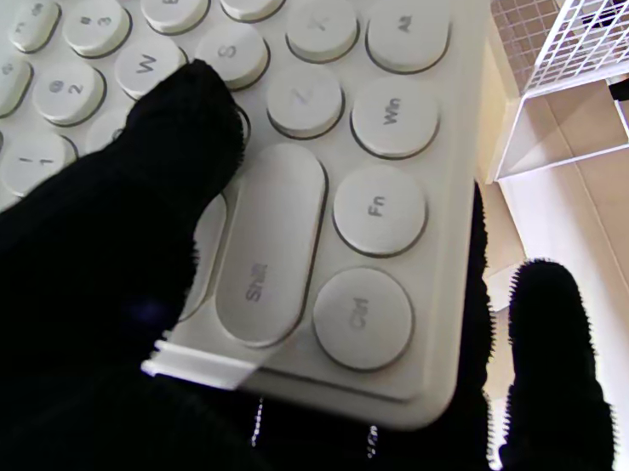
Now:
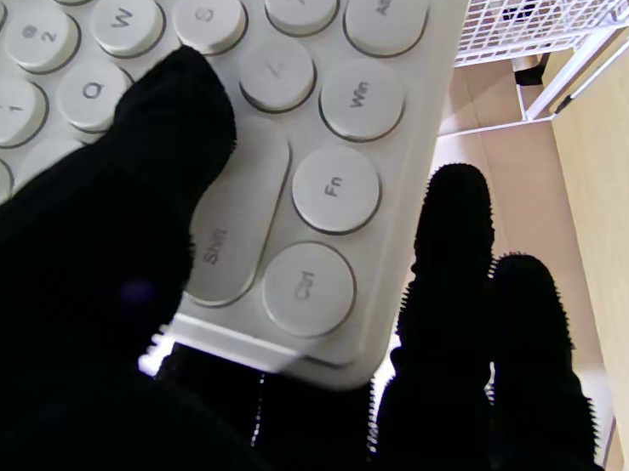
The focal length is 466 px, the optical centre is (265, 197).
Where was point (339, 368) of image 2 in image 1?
moved
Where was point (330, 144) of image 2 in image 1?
moved
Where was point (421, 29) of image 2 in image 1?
moved
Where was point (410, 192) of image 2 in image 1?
moved
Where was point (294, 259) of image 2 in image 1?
moved
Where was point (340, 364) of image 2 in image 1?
moved
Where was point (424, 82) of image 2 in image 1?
moved
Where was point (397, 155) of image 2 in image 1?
moved
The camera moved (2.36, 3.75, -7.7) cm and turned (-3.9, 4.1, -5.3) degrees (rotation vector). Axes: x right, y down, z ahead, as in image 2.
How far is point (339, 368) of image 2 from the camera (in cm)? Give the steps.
In image 1: it moved, so can't triangulate
Depth by eye ≈ 9.7 cm
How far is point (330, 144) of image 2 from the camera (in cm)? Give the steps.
In image 1: it moved, so can't triangulate
Depth by eye ≈ 11.4 cm
